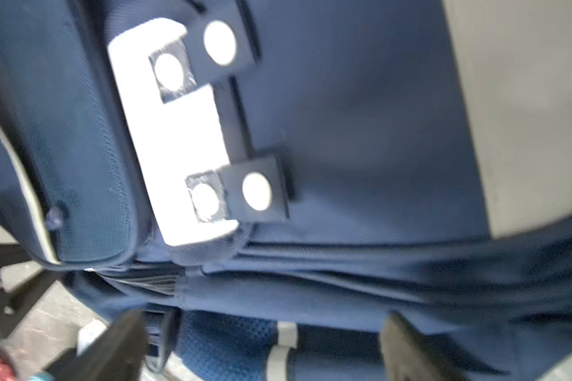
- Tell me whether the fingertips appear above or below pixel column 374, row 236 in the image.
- Below.
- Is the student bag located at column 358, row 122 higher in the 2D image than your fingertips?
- Yes.
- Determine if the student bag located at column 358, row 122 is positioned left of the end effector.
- No.
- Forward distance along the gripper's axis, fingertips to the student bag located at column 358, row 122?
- ~4.2 centimetres.
